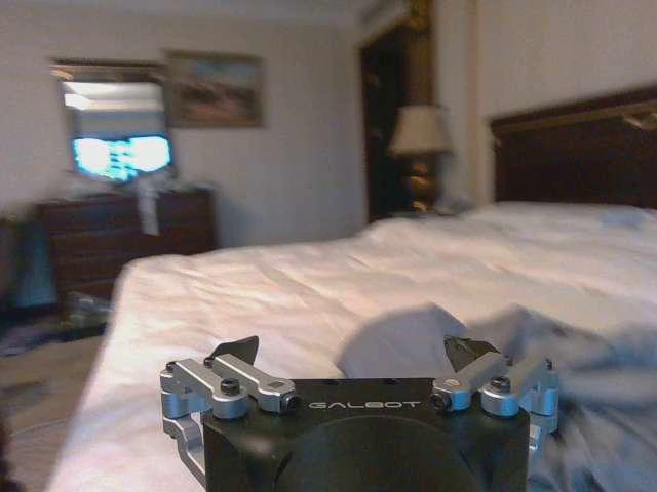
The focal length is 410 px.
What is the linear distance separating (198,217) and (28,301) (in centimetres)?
150.2

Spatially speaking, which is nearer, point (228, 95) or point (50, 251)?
point (50, 251)

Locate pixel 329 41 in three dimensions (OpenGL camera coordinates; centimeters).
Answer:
(-1.5, 200.4, -383.8)

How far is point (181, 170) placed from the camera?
3451mm

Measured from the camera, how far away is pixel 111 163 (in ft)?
10.497

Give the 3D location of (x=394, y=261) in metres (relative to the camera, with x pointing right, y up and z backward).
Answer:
(0.220, -0.036, -1.390)

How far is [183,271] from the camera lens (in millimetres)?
1475

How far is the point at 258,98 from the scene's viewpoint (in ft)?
11.913

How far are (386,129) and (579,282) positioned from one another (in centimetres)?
324.1

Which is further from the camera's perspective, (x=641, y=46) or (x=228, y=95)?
(x=228, y=95)

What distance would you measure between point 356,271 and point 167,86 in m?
2.845

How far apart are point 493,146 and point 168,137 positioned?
2.525 m

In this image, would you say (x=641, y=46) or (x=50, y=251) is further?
(x=50, y=251)

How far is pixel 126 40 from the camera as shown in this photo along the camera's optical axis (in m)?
3.154

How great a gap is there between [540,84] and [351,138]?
6.900 ft

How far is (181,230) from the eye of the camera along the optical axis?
10.041ft

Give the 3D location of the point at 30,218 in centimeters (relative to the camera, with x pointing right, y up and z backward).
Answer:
(-201.3, 21.8, -268.7)

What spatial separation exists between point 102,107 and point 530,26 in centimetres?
301.8

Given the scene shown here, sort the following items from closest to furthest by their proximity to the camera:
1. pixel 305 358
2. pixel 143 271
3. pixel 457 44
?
pixel 305 358
pixel 143 271
pixel 457 44

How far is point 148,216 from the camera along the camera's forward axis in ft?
9.564

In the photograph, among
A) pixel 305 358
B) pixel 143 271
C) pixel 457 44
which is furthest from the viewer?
pixel 457 44

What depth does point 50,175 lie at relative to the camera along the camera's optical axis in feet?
10.090

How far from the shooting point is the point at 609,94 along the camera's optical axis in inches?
72.30
